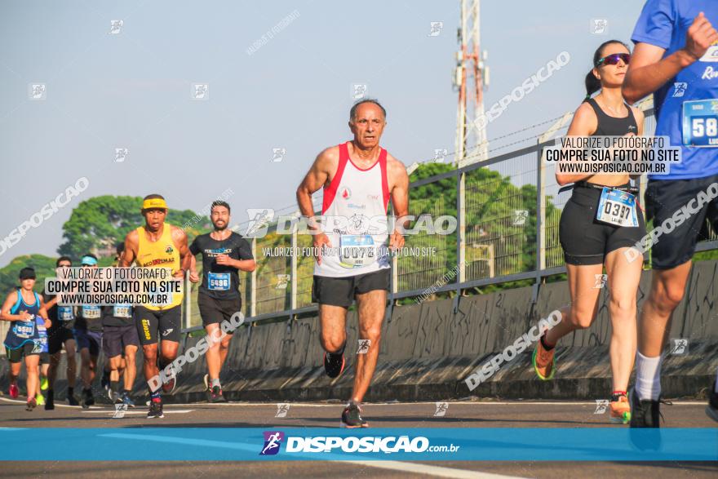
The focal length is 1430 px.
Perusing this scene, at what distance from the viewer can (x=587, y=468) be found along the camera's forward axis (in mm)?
5953

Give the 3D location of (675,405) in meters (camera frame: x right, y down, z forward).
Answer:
(2.24, 1.18, 10.12)

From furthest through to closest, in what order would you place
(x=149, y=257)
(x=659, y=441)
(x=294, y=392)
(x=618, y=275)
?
(x=294, y=392) > (x=149, y=257) > (x=618, y=275) > (x=659, y=441)

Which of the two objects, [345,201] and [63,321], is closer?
[345,201]

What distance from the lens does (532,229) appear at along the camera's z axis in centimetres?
1480

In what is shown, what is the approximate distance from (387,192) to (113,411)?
7926 millimetres

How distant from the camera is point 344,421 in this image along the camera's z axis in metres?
9.45

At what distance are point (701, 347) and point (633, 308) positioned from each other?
3010 mm

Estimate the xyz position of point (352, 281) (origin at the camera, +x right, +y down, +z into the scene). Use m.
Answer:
(-0.05, 0.30, 10.20)

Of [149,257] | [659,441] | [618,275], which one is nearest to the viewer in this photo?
[659,441]

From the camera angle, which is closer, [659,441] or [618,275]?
[659,441]

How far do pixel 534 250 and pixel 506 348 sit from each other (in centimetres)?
107

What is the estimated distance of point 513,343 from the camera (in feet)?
48.8

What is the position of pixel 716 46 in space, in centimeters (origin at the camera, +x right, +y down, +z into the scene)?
(167, -90, 665)

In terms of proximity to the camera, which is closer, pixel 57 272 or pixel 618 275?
pixel 618 275

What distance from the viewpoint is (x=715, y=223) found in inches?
260

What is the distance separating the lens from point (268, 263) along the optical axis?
22.3 meters

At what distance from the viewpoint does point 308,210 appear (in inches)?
414

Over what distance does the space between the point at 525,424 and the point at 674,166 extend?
2745 millimetres

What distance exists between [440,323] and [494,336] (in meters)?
1.48

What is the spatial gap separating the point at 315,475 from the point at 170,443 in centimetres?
264

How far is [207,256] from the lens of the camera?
18125 millimetres

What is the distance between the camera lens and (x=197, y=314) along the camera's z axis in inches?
1022
